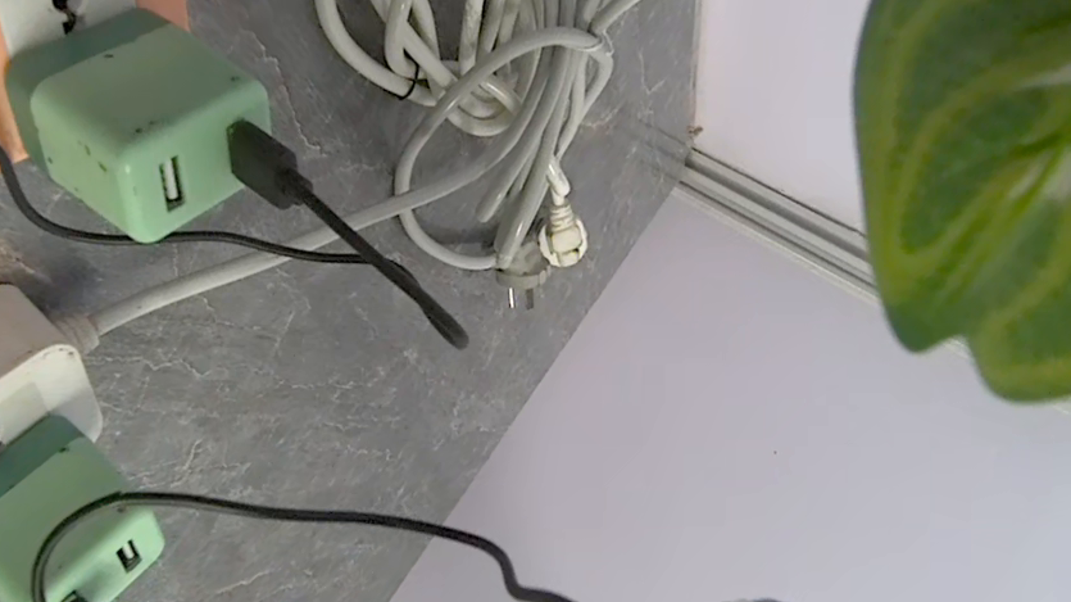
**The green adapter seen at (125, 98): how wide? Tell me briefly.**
Probably around 54 millimetres.

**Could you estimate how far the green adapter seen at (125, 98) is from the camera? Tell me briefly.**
185 millimetres or so.

